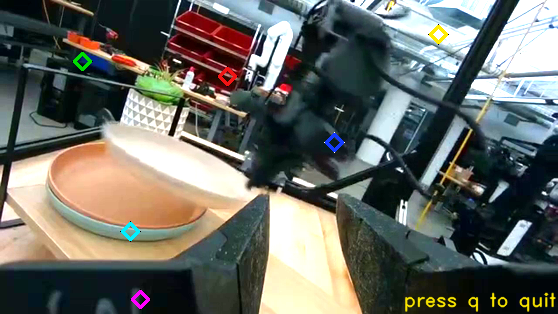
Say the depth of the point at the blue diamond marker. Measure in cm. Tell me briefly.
Looks like 32.4 cm.
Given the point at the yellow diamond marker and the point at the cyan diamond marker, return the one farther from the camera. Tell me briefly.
Probably the point at the yellow diamond marker.
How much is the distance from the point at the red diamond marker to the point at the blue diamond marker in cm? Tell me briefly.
approx 352.8 cm
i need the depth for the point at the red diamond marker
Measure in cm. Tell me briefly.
Roughly 360.9 cm.
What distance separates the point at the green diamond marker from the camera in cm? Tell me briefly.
Roughly 297.3 cm.
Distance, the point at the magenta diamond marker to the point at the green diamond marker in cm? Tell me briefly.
Roughly 376.5 cm.
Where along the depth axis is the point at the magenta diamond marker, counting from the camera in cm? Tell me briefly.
About 3.5 cm.
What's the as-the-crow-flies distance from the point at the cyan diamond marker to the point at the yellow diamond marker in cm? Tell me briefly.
Roughly 509.2 cm.
